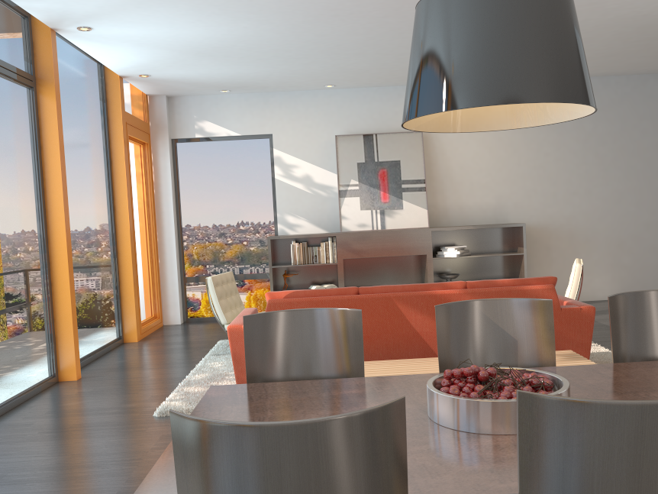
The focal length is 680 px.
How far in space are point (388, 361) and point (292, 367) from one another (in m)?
1.89

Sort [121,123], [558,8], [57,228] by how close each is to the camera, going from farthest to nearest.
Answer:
[121,123] → [57,228] → [558,8]

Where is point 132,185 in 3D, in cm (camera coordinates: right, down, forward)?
(-249, -77, 865)

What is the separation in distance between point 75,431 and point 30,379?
1372 millimetres

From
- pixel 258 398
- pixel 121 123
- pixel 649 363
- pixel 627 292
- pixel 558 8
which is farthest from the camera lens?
pixel 121 123

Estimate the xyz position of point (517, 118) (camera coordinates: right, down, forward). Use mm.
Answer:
(632, -428, 2257)

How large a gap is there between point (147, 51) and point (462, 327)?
538cm

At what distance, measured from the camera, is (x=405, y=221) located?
30.0 ft

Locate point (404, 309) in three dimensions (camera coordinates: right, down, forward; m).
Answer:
(0.53, 0.44, 4.70)

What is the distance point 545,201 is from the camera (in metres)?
9.50

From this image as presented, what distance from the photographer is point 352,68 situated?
8194mm

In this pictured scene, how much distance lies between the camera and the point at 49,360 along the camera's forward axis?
609 centimetres

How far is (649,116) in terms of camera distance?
945cm

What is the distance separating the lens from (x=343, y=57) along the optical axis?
7.64 m

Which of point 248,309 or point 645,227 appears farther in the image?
point 645,227

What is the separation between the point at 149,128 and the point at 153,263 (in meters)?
1.85

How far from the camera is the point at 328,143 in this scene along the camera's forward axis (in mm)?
9468

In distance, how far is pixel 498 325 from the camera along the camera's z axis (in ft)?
9.17

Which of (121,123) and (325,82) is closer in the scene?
(121,123)

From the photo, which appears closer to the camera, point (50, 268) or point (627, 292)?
point (627, 292)

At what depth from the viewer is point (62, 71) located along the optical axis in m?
6.80

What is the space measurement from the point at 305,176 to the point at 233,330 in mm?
5026

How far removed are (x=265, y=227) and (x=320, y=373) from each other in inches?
272
